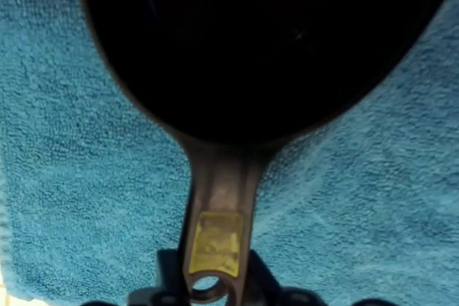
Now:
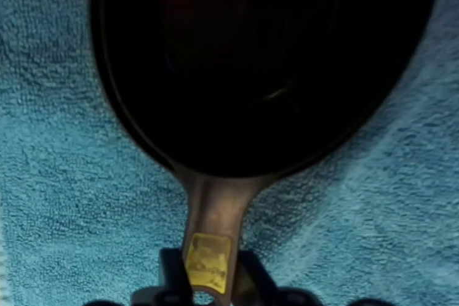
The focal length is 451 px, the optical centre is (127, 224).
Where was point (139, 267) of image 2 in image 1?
[140, 193]
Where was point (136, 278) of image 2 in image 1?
[137, 205]
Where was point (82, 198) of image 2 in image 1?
[83, 117]
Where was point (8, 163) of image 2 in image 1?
[6, 76]
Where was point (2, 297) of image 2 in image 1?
[0, 224]
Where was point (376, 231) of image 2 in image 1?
[384, 156]
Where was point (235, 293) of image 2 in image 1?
moved
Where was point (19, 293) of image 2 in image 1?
[18, 219]
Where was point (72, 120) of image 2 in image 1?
[75, 26]
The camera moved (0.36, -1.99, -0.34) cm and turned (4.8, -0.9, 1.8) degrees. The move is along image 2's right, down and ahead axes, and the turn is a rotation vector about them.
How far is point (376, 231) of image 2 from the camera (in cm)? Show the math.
Match in image 1: (384, 156)
Lens distortion: small
Without the rotation = (384, 156) rotated by (-4.8, 0.9, -1.8) degrees = (389, 186)
Disparity in y = 186 - 231 = -45 px
Pixels from centre = 186 - 224 = -38 px
Depth = (focal length · move down - pixels from centre · move ahead) / disparity = (451 · (-1.99) - (-38) · (-0.34)) / (-45) = (-897.49 - 12.92) / (-45) = -910.41 / (-45) = 20.2 cm
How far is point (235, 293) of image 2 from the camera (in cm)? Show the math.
Match in image 1: it moved, so can't triangulate
Depth ≈ 16.8 cm
